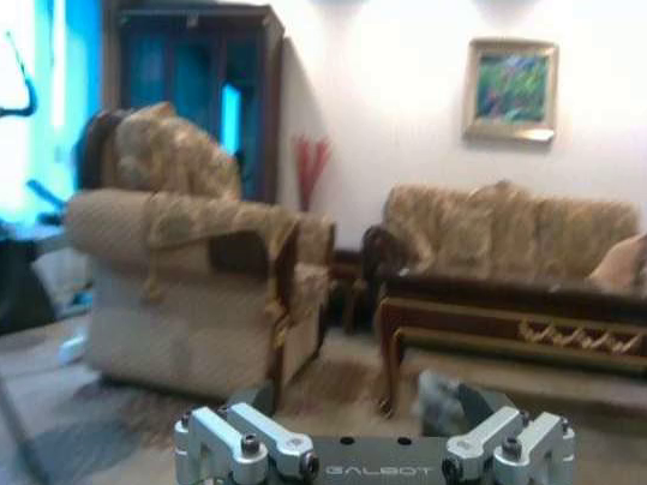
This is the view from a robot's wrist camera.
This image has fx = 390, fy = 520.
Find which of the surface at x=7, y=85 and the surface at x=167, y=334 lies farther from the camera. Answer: The surface at x=7, y=85.
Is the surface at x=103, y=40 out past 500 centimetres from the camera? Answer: Nope.
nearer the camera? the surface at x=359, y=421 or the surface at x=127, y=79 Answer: The surface at x=359, y=421.
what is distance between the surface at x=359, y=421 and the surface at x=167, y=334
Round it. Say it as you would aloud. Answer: Eighty-eight centimetres.
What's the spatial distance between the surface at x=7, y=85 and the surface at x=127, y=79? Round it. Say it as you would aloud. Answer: One hundred three centimetres.
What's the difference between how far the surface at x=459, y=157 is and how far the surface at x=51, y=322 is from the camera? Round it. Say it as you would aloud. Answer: Ninety-three centimetres.
